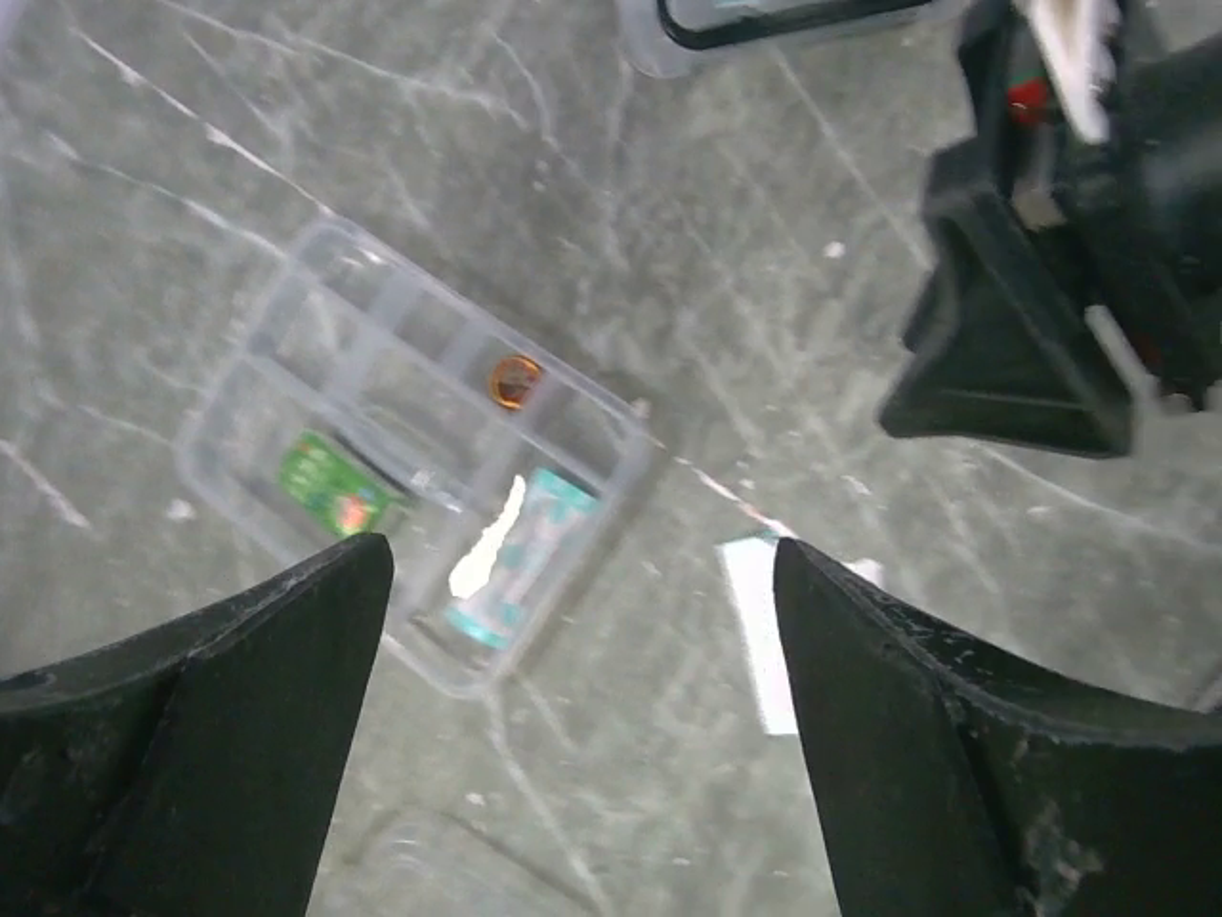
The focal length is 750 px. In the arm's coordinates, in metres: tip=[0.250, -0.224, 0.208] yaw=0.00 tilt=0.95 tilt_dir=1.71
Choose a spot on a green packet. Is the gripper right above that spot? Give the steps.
Green packet: at (340, 491)
Going straight down, the gripper lands at: (701, 533)
Offset right in the image ≈ -0.170 m
Offset up in the image ≈ 0.019 m
Image right, in the arm's axes = (cos(yaw), sin(yaw)) = (cos(0.00), sin(0.00)) = (1.000, 0.000)
Image up, in the arm's axes = (-sin(yaw), cos(yaw)) = (0.000, 1.000)
Move = offset right · image right + offset up · image up = -0.170 · (1.000, 0.000) + 0.019 · (0.000, 1.000) = (-0.170, 0.019) m
Goal = tip + move = (0.250, -0.224) + (-0.170, 0.019) = (0.080, -0.205) m
Length of the move = √((-0.170)² + 0.019²) = 0.171 m
Lined up (within 0.02 m)? 0.171 ≥ 0.02, so no
